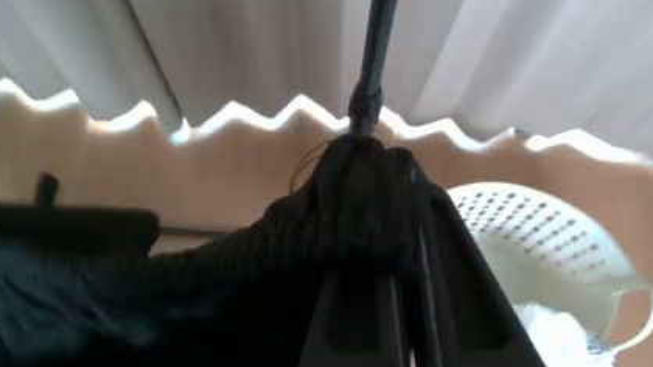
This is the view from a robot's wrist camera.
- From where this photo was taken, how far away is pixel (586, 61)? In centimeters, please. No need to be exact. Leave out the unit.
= 104
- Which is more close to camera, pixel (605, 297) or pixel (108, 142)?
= pixel (605, 297)
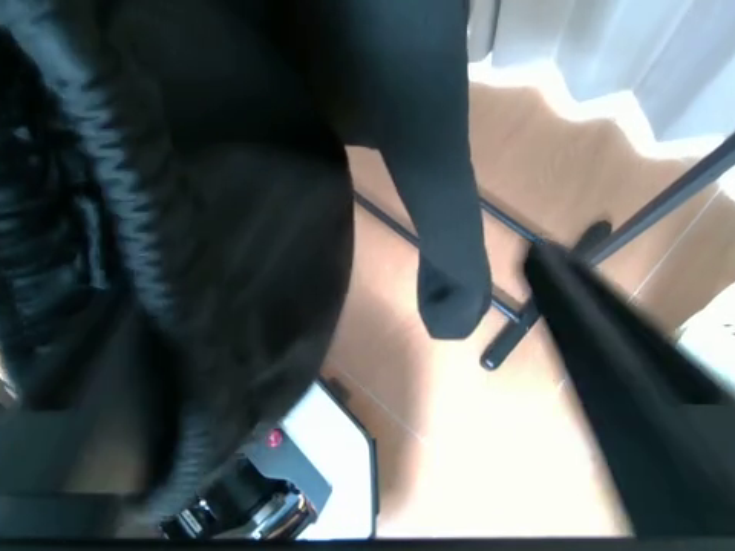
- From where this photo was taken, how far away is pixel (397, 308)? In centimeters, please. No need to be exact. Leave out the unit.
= 117
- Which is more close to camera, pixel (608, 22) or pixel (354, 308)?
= pixel (608, 22)
